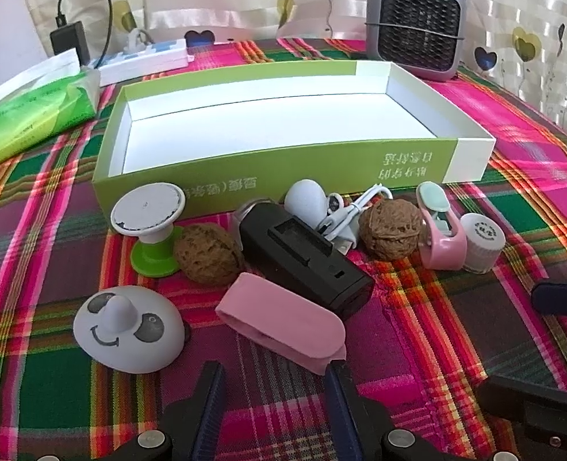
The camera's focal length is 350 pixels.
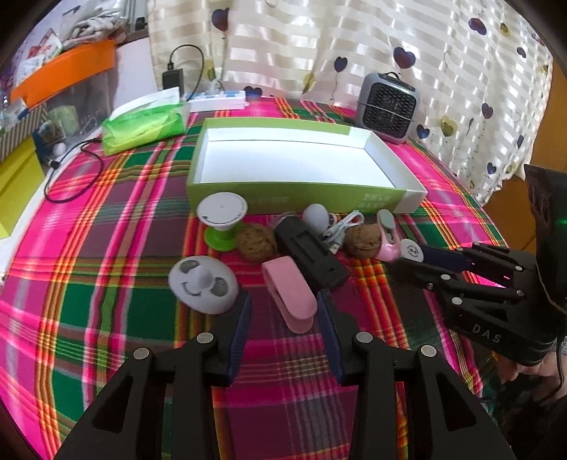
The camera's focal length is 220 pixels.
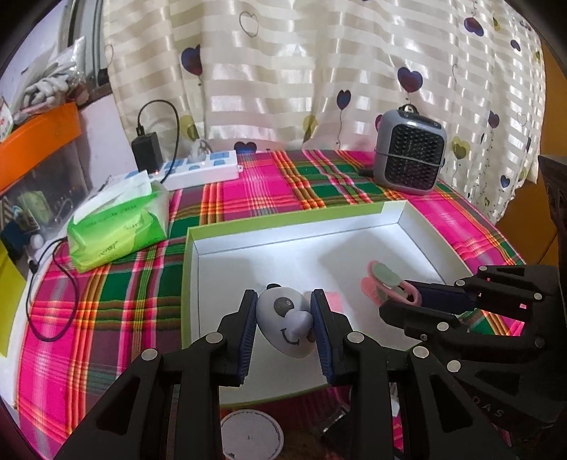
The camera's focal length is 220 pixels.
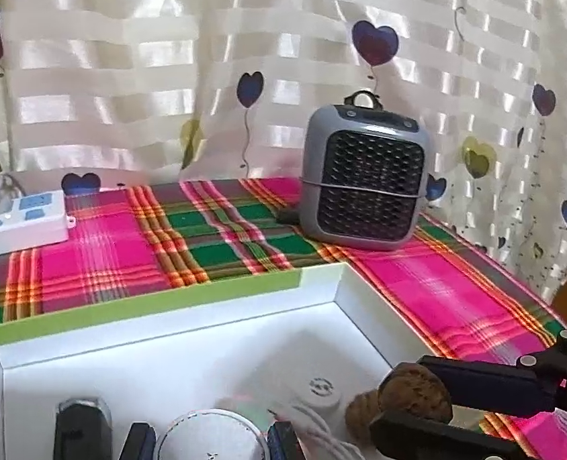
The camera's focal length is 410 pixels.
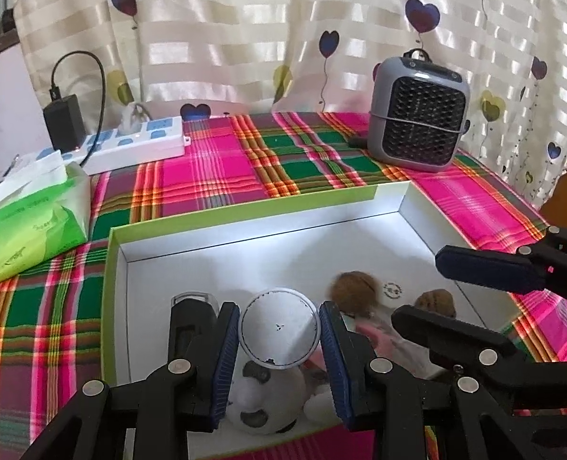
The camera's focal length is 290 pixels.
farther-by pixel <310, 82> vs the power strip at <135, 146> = 11.8 centimetres
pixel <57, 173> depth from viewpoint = 19.4 centimetres
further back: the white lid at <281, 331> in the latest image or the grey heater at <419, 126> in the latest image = the grey heater
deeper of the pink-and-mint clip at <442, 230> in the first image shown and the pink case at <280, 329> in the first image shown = the pink-and-mint clip
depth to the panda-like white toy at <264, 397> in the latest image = 12.3 centimetres
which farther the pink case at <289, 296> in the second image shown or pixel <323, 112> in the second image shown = pixel <323, 112> in the second image shown
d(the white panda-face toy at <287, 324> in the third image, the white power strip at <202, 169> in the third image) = 28.6 centimetres
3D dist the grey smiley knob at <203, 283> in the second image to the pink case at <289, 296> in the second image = 5.2 centimetres
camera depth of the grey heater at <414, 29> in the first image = 34.5 centimetres
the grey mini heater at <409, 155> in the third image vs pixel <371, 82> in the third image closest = the grey mini heater at <409, 155> in the third image
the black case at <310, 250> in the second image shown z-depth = 14.9 centimetres
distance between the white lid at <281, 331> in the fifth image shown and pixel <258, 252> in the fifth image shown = 10.6 centimetres
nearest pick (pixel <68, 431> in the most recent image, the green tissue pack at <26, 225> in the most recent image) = pixel <68, 431> in the most recent image
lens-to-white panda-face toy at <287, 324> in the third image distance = 10.5 centimetres
